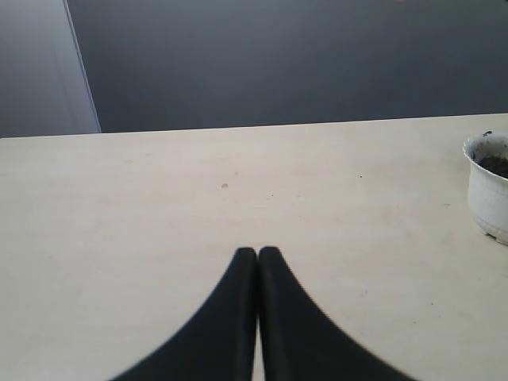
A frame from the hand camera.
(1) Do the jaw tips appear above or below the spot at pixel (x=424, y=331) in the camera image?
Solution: Above
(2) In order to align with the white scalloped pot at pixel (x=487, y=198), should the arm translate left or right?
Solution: Right
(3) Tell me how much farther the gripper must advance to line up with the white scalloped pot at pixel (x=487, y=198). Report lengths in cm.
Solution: 28.1 centimetres
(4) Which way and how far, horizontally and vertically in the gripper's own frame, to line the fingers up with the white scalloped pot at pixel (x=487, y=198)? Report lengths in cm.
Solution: Right: 24.7 centimetres, then down: 9.9 centimetres
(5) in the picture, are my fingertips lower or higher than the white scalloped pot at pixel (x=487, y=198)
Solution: Lower
